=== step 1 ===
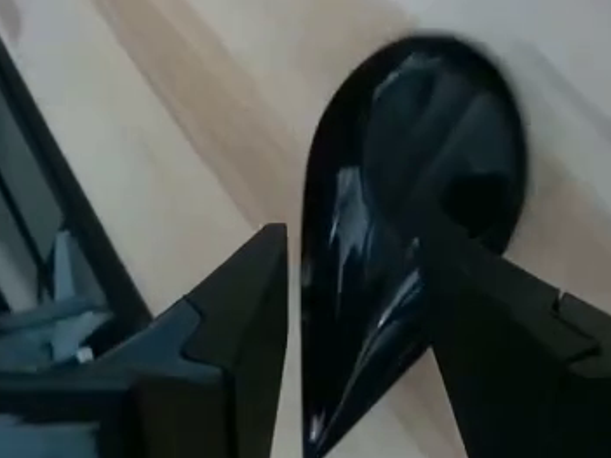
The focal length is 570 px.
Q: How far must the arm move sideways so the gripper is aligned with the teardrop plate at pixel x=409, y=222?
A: 0.010 m right.
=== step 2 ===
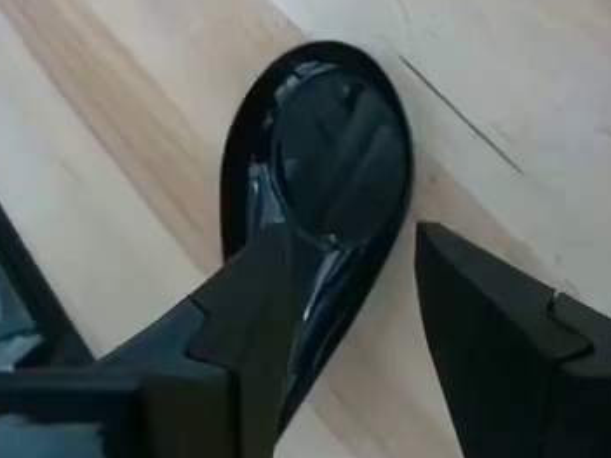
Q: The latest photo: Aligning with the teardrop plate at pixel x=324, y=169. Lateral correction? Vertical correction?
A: 0.008 m left / 0.008 m up.
